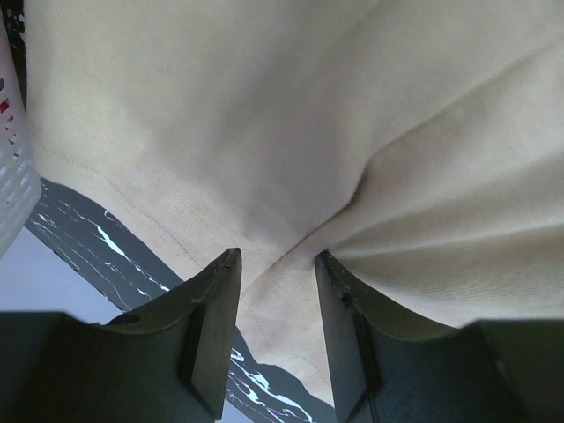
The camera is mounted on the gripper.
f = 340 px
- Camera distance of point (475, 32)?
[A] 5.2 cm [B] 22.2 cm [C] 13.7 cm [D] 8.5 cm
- [D] 8.5 cm
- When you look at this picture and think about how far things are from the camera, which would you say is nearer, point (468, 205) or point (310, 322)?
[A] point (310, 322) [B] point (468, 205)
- [B] point (468, 205)
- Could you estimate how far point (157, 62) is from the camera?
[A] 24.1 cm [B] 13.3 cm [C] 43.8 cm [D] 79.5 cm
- [B] 13.3 cm
